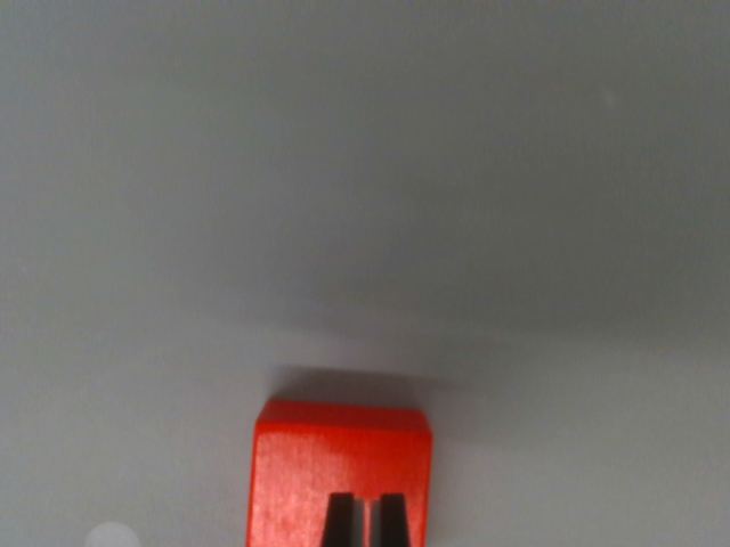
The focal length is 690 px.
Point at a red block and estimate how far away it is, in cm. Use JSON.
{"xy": [315, 450], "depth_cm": 17.2}
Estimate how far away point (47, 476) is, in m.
0.19
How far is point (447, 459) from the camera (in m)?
0.19
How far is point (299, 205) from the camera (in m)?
0.19
